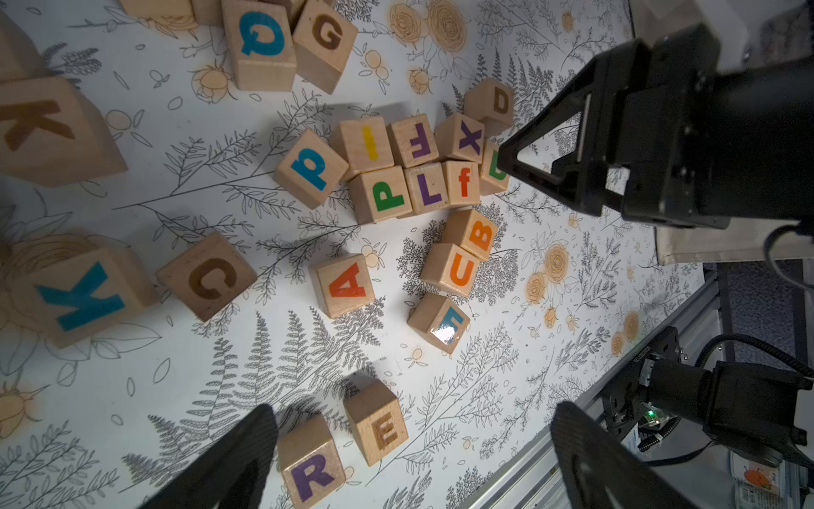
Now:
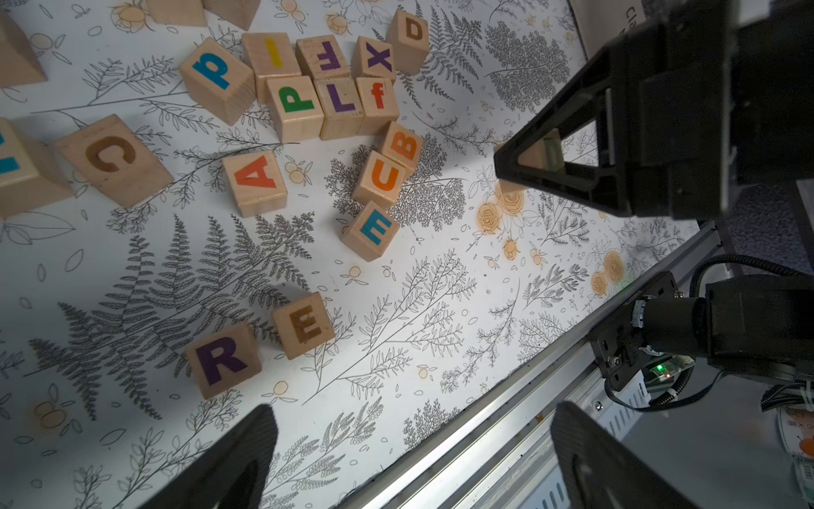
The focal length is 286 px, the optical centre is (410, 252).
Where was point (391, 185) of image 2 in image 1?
[467, 279]
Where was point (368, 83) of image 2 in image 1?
[456, 168]
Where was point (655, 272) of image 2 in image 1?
[663, 327]
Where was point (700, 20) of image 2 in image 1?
moved
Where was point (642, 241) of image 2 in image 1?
[657, 299]
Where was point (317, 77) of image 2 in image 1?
[408, 166]
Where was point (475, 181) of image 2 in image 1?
[529, 251]
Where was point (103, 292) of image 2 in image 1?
[190, 400]
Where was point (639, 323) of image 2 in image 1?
[645, 382]
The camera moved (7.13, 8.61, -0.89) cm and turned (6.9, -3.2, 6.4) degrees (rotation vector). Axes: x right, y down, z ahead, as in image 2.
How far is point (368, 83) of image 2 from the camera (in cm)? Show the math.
Same point in image 1: (456, 168)
Lens distortion: small, but non-square pixels can throw off triangulation
Depth by eye ≈ 21.8 cm
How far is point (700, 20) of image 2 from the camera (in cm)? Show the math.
Same point in image 1: it moved, so can't triangulate
Depth by eye ≈ 8.9 cm
